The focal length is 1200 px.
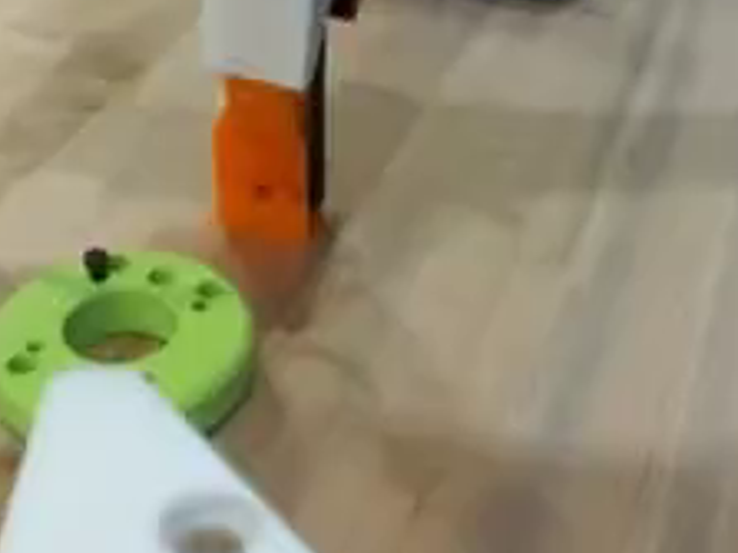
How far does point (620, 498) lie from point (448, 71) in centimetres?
27.6

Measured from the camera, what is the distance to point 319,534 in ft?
1.188

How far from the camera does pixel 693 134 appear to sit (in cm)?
55.3

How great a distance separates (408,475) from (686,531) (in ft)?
0.282

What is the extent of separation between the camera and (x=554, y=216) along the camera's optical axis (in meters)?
0.496

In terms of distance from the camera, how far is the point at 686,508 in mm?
375

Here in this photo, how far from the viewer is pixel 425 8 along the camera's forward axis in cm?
64.8

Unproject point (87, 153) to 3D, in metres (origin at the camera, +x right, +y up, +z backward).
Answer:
(-0.122, 0.053, -0.522)

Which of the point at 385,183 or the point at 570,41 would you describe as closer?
the point at 385,183

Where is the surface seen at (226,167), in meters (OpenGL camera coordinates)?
(-0.055, 0.042, -0.462)

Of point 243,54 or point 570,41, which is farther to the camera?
point 570,41

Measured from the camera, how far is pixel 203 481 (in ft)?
0.459

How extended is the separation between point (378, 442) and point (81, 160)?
20.8cm

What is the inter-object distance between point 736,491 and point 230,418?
0.537 feet

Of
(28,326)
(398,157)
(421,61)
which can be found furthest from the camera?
(421,61)

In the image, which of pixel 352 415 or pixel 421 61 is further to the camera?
pixel 421 61

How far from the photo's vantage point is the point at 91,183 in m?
0.506

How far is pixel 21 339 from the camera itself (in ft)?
1.299

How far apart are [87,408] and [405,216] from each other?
0.351 m

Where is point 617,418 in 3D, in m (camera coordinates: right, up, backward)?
(0.083, -0.047, -0.405)

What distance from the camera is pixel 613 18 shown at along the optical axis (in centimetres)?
64.4

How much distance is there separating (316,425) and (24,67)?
0.282 metres

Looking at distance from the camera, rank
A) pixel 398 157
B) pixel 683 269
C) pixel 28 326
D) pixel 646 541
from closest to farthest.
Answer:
pixel 646 541
pixel 28 326
pixel 683 269
pixel 398 157
